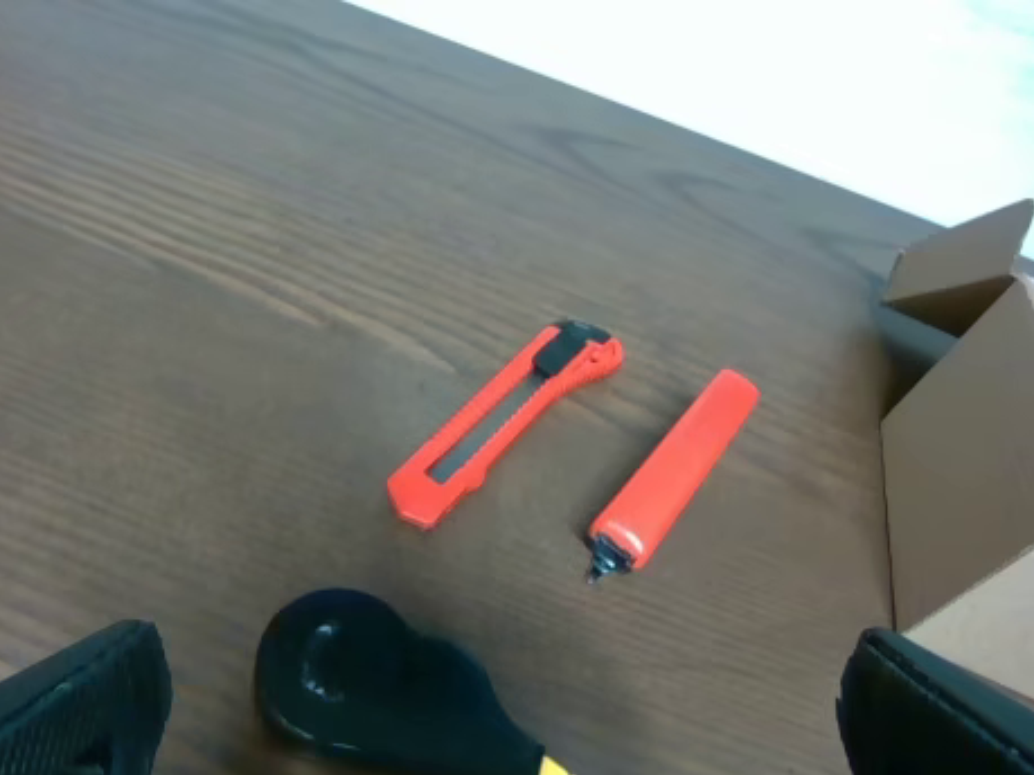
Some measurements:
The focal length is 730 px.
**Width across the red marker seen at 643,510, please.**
2.1 cm.

